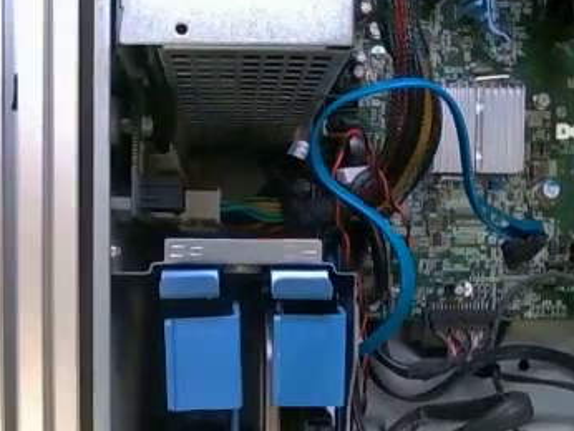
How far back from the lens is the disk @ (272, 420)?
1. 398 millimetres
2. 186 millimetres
2.

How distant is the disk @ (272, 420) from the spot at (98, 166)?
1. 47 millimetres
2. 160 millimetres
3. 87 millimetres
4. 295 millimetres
3.

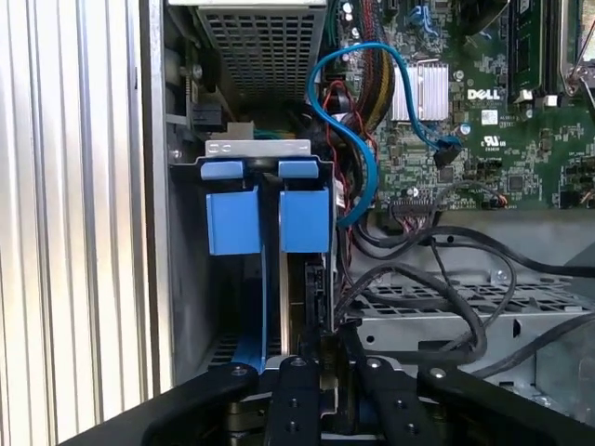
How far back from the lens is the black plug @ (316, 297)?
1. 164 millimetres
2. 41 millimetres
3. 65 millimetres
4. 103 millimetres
1.

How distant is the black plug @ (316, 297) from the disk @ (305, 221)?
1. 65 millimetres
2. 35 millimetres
2.

